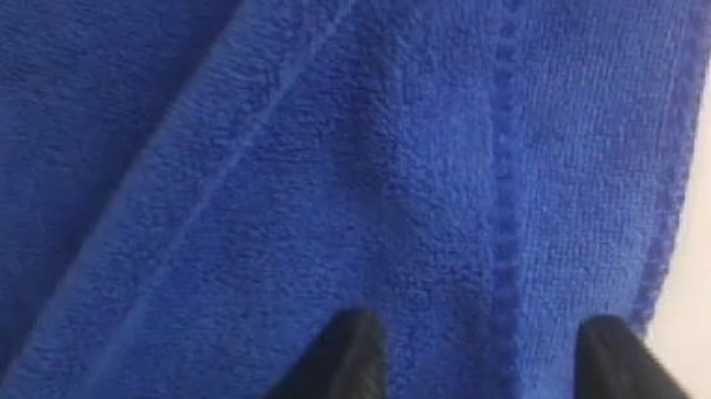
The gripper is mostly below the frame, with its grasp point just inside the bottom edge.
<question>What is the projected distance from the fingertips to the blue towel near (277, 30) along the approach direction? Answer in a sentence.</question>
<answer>The blue towel is 4.5 cm ahead.</answer>
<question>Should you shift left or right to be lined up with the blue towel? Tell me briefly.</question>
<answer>Going by the photo, left.</answer>
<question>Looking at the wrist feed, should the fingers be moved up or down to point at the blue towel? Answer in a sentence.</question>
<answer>The gripper should go up.</answer>
